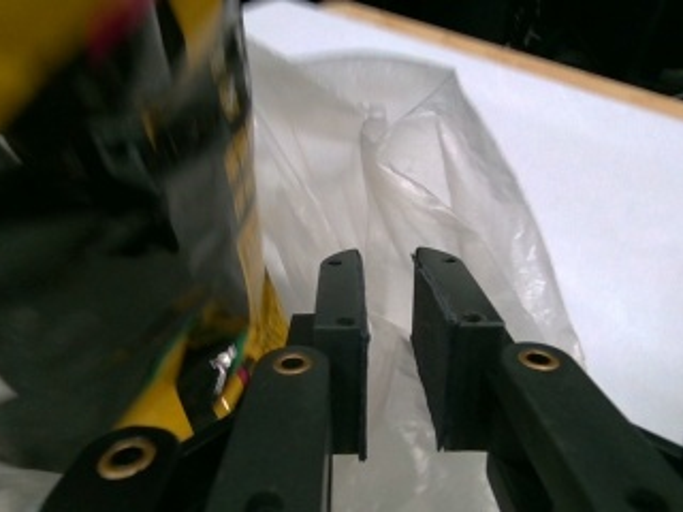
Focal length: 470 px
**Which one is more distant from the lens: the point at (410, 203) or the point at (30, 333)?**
The point at (410, 203).

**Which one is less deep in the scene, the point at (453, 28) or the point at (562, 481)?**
The point at (562, 481).

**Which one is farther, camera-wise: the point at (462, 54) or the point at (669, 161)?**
The point at (462, 54).

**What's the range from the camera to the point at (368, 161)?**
26.3 cm.

